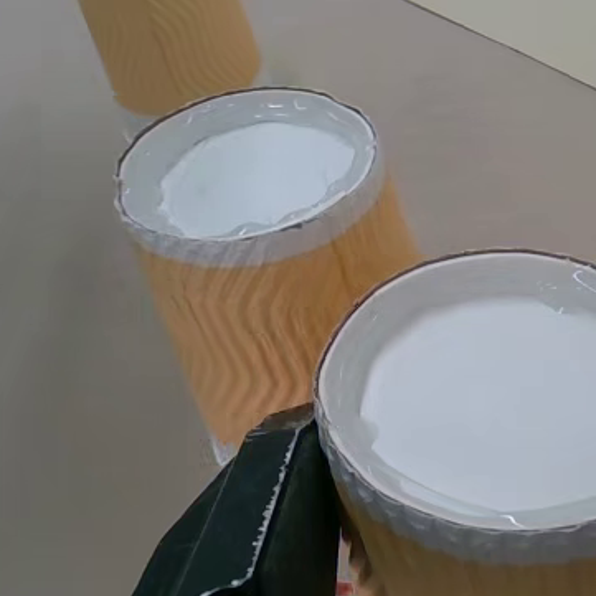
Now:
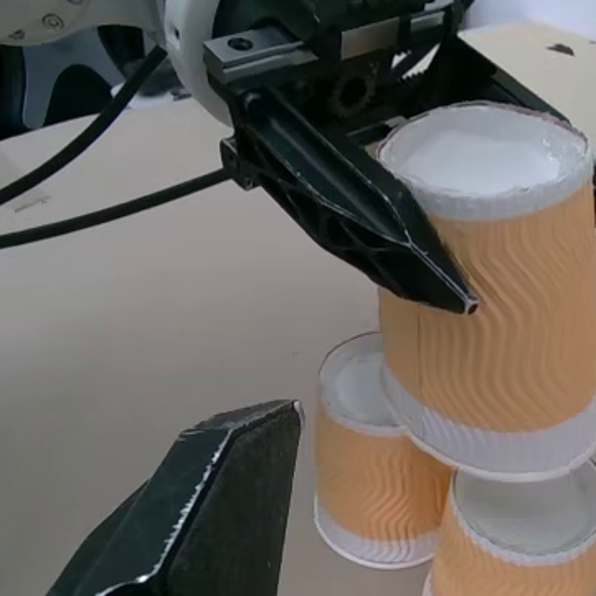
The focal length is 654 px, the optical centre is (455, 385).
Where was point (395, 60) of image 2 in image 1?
out of view
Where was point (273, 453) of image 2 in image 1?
on the gripper
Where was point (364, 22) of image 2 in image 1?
out of view
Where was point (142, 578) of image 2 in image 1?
on the gripper
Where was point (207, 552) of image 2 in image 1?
on the gripper
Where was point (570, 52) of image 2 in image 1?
out of view
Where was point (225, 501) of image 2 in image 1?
on the gripper
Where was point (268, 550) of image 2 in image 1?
on the gripper
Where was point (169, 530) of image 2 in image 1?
on the gripper
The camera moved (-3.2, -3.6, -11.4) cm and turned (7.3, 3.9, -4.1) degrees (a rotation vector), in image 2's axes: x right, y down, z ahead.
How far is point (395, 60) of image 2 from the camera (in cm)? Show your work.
Same point in image 1: out of view, so can't triangulate
Depth by eye: about 18.2 cm
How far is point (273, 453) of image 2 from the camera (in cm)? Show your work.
Same point in image 1: it moves with the camera, so can't triangulate
Depth by eye: about 8.9 cm
